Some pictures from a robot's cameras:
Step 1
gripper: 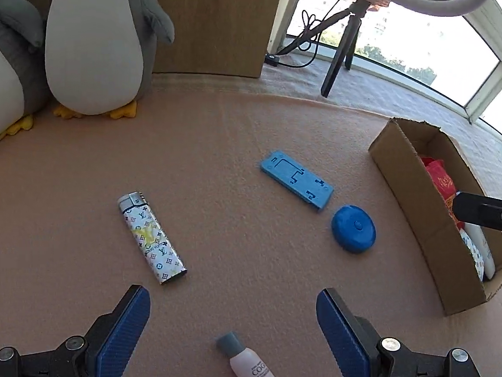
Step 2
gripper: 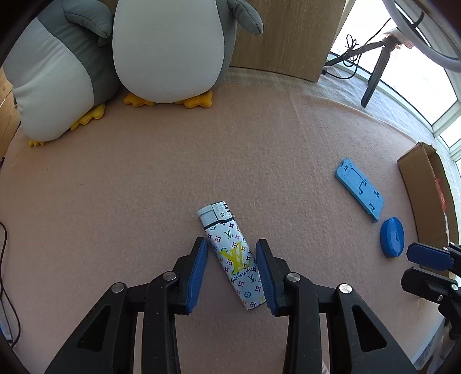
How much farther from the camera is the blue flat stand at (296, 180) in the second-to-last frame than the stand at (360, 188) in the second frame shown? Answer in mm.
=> 102 millimetres.
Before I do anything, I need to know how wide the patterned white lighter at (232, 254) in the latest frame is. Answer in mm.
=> Approximately 23 millimetres.
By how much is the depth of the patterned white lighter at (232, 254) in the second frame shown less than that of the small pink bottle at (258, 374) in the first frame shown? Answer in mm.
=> 38 millimetres.
